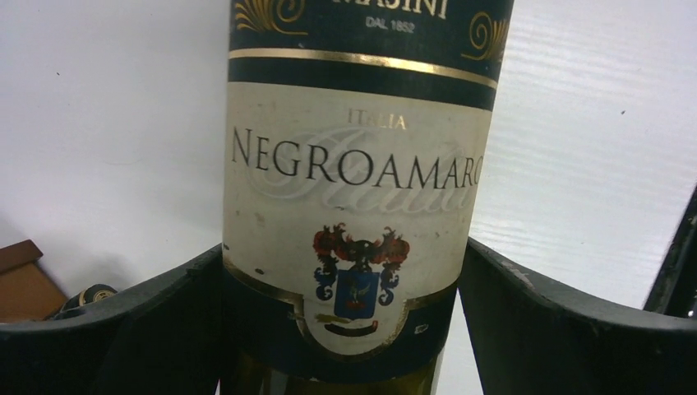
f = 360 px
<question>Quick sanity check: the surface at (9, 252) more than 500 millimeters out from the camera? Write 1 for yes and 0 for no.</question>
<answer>0</answer>
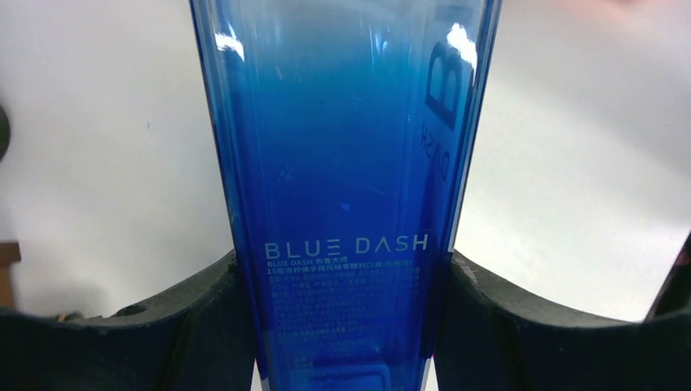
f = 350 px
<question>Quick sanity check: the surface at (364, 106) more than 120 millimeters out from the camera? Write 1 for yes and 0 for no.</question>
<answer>0</answer>
